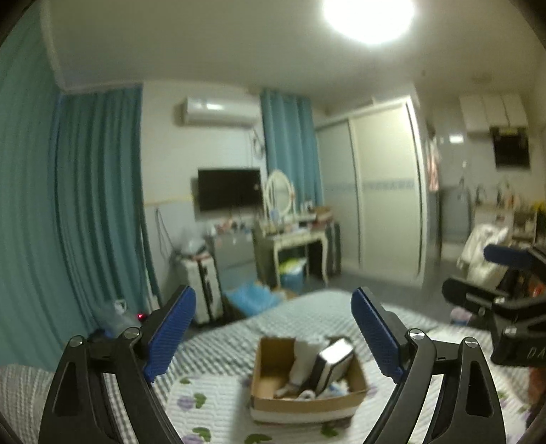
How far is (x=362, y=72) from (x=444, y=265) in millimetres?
2708

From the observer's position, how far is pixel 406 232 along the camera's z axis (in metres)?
2.020

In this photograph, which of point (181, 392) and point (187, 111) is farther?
point (187, 111)

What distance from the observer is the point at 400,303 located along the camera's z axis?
170.5 cm

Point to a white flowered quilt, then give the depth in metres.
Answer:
(210, 409), 0.316 metres

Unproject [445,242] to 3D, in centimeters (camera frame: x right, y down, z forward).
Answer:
(254.4, 26.8, 246.0)

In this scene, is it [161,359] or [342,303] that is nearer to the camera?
[161,359]

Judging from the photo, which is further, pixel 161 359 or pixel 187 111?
pixel 187 111

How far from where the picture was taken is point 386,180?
2137 mm

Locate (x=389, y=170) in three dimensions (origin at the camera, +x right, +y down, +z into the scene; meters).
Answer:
(1.260, -0.572, 2.089)

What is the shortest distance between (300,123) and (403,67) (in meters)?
1.595

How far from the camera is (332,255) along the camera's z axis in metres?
2.593

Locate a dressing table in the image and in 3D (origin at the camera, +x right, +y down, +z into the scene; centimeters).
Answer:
(295, 239), at (23.0, 18.0, 223.7)

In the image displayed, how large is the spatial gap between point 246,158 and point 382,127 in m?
1.572

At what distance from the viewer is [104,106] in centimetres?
144.0

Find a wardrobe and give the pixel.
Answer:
(383,189)

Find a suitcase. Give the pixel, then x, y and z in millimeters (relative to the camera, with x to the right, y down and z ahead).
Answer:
(203,285), at (-580, 525, 1696)

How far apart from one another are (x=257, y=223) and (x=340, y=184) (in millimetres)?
1206

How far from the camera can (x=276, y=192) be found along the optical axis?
2523 millimetres

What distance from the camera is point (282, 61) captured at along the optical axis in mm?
1835

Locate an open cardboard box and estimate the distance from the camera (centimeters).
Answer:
(305,405), 26.8 centimeters

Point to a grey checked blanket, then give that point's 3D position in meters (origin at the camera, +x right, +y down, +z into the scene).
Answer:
[309,314], at (0.128, 0.319, 0.707)

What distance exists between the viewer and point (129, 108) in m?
1.602
